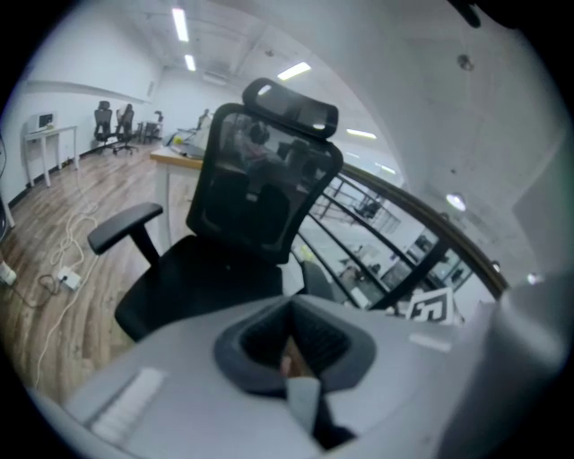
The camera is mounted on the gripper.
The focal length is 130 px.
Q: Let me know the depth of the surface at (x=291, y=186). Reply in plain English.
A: In camera coordinates, the surface at (x=291, y=186) has a depth of 18.9 in.
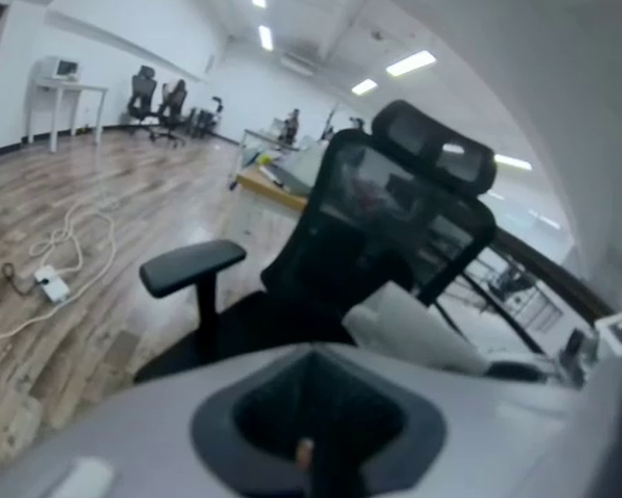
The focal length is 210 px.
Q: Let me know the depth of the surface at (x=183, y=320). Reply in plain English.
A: In camera coordinates, the surface at (x=183, y=320) has a depth of 34.9 in.
